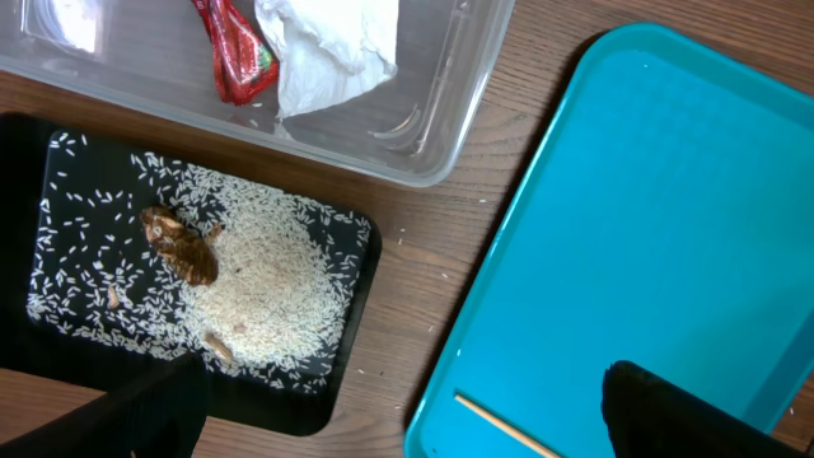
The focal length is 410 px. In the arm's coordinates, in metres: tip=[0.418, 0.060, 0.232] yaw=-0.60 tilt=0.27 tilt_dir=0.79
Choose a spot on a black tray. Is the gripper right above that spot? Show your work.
Black tray: at (43, 354)
Going straight down, the gripper lands at: (392, 216)
Offset right in the image ≈ -0.279 m
Offset up in the image ≈ -0.112 m
Image right, in the arm's axes = (cos(yaw), sin(yaw)) = (cos(-0.60), sin(-0.60)) = (0.825, -0.565)
Image up, in the arm's axes = (-sin(yaw), cos(yaw)) = (0.565, 0.825)
Move = offset right × image right + offset up × image up = -0.279 × (0.825, -0.565) + (-0.112) × (0.565, 0.825) = (-0.293, 0.065) m
New position = tip + move = (0.418, 0.060) + (-0.293, 0.065) = (0.125, 0.125) m
Distance to move = √((-0.293)² + 0.065²) = 0.300 m
Lined up (within 0.02 m)? 0.300 ≥ 0.02, so no
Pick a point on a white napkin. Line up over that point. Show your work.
White napkin: at (328, 36)
Going straight down, the gripper lands at: (392, 216)
Offset right in the image ≈ -0.042 m
Offset up in the image ≈ 0.123 m
Image right, in the arm's axes = (cos(yaw), sin(yaw)) = (cos(-0.60), sin(-0.60)) = (0.825, -0.565)
Image up, in the arm's axes = (-sin(yaw), cos(yaw)) = (0.565, 0.825)
Move = offset right × image right + offset up × image up = -0.042 × (0.825, -0.565) + 0.123 × (0.565, 0.825) = (0.035, 0.125) m
New position = tip + move = (0.418, 0.060) + (0.035, 0.125) = (0.453, 0.185) m
Distance to move = √(0.035² + 0.125²) = 0.130 m
Lined up to begin with (within 0.02 m)? 0.130 ≥ 0.02, so no
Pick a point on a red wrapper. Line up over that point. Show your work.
Red wrapper: at (247, 68)
Going straight down, the gripper lands at: (392, 216)
Offset right in the image ≈ -0.098 m
Offset up in the image ≈ 0.105 m
Image right, in the arm's axes = (cos(yaw), sin(yaw)) = (cos(-0.60), sin(-0.60)) = (0.825, -0.565)
Image up, in the arm's axes = (-sin(yaw), cos(yaw)) = (0.565, 0.825)
Move = offset right × image right + offset up × image up = -0.098 × (0.825, -0.565) + 0.105 × (0.565, 0.825) = (-0.022, 0.142) m
New position = tip + move = (0.418, 0.060) + (-0.022, 0.142) = (0.396, 0.202) m
Distance to move = √((-0.022)² + 0.142²) = 0.144 m
Lined up to begin with (within 0.02 m)? 0.144 ≥ 0.02, so no
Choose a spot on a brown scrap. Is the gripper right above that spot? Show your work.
Brown scrap: at (185, 252)
Going straight down, the gripper lands at: (392, 216)
Offset right in the image ≈ -0.153 m
Offset up in the image ≈ -0.024 m
Image right, in the arm's axes = (cos(yaw), sin(yaw)) = (cos(-0.60), sin(-0.60)) = (0.825, -0.565)
Image up, in the arm's axes = (-sin(yaw), cos(yaw)) = (0.565, 0.825)
Move = offset right × image right + offset up × image up = -0.153 × (0.825, -0.565) + (-0.024) × (0.565, 0.825) = (-0.140, 0.067) m
New position = tip + move = (0.418, 0.060) + (-0.140, 0.067) = (0.278, 0.127) m
Distance to move = √((-0.140)² + 0.067²) = 0.155 m
Lined up (within 0.02 m)? 0.155 ≥ 0.02, so no
